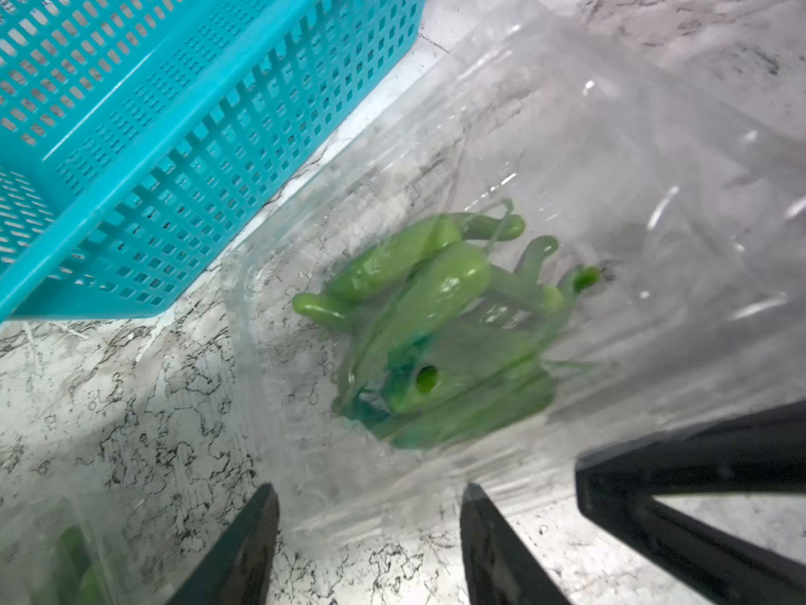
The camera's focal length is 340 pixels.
* **the small green pepper near (385, 265) forward offset from the gripper tips along the gripper's pointing direction (cm):** 8.6
* **gripper translation to the teal basket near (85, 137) (cm):** 23.1 to the left, 7.9 up, 25.4 forward
* **the small green pepper near (385, 265) L-R distance from jaws (cm):** 1.3 to the right
* **up-down alignment to the small green pepper near (385, 265), tool frame (cm):** 3.3 up
